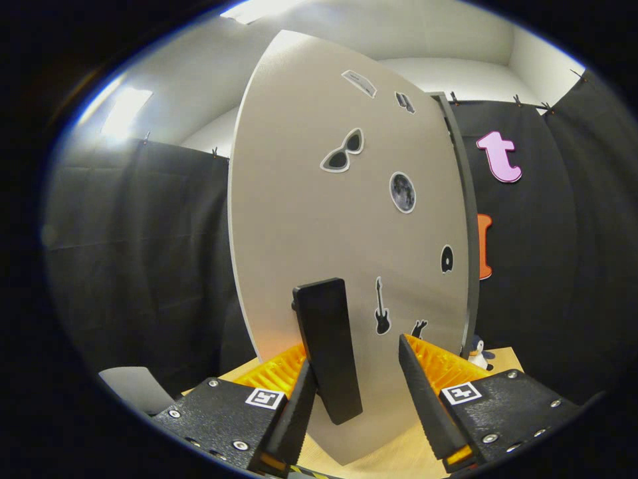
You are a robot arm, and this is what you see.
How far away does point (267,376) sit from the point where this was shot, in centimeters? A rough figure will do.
~9cm.
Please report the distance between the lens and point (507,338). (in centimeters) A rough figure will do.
~58cm.
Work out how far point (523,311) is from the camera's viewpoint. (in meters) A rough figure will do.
~0.55m.
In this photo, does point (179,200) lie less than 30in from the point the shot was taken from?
No.
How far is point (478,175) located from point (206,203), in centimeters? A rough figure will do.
~138cm.
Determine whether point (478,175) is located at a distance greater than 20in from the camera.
Yes.
